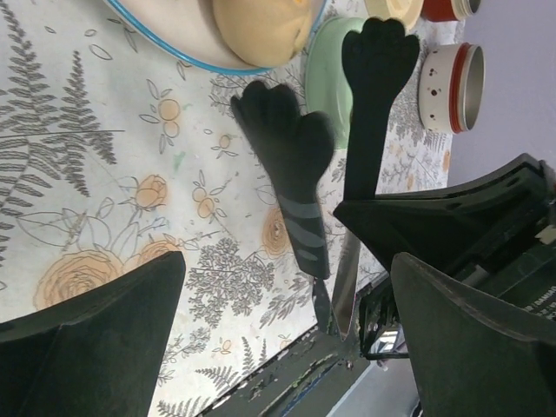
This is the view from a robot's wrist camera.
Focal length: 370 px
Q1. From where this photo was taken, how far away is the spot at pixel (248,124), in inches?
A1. about 5.7in

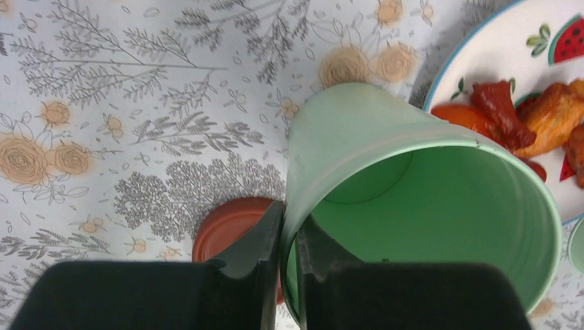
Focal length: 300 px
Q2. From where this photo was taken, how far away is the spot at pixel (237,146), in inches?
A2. about 10.0in

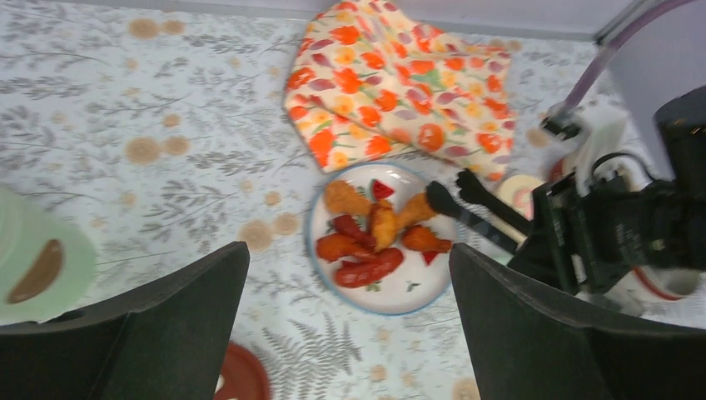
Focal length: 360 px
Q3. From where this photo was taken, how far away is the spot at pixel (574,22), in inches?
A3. about 29.3in

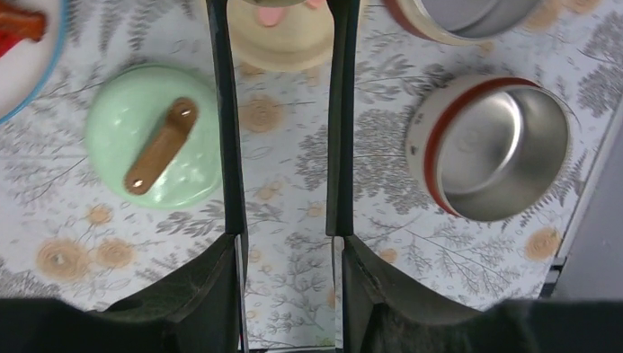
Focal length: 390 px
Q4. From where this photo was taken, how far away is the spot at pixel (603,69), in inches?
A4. about 14.0in

